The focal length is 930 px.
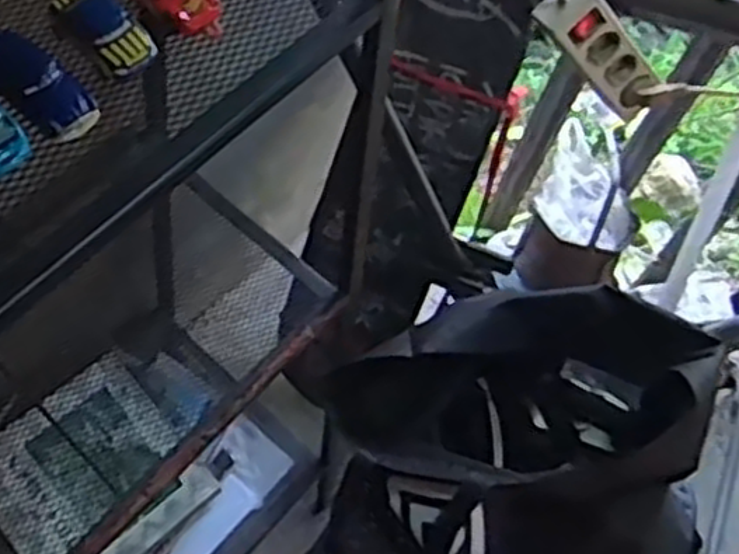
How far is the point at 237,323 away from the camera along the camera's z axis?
155.1 cm

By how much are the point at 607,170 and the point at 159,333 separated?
772 mm

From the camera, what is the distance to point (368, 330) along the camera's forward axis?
1.55 meters

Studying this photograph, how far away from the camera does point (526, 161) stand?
65.21 inches

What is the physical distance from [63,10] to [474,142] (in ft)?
3.01

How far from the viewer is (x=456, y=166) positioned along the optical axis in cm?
141.3

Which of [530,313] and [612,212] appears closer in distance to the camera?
[530,313]

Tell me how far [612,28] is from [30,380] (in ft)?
2.72

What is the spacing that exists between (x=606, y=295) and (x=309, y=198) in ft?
1.80

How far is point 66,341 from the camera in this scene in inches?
49.23

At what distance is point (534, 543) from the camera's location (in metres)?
0.92

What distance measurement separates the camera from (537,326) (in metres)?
1.07

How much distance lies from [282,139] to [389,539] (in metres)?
0.63

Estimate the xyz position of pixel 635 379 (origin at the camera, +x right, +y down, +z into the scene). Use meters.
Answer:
(0.282, 0.106, 1.065)

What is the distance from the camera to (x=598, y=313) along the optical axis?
1.05 m

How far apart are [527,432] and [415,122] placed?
49.0cm

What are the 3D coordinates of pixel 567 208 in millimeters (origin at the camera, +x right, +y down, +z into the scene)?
(323, -119, 1592)

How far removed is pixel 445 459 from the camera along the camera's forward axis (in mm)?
957

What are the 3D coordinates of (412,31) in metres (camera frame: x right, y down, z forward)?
(0.061, -0.350, 1.312)
